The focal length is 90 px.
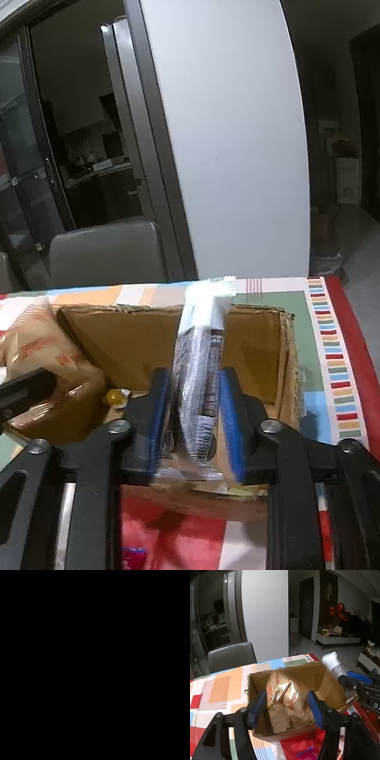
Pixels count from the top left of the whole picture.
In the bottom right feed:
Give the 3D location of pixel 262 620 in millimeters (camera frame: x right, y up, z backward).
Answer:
(-298, 583, -1035)

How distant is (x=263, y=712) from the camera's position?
0.263 metres

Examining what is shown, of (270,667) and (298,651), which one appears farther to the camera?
(298,651)

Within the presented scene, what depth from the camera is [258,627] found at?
1.077 meters

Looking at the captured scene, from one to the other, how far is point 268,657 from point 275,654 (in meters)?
0.128

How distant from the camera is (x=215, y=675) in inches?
16.67

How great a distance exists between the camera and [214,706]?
0.878 ft

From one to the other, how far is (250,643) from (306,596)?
2722 mm

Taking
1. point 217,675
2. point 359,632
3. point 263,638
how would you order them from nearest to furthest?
point 217,675 < point 263,638 < point 359,632

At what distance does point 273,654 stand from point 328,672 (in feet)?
3.918

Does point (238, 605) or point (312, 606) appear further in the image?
point (312, 606)

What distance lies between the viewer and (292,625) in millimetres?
3164

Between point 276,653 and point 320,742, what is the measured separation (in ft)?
4.299

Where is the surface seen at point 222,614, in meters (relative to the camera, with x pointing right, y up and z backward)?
(-2.301, 1.890, -2.316)

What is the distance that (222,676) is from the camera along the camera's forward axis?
1.369 ft

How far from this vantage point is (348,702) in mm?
133

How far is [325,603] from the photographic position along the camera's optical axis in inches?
68.19
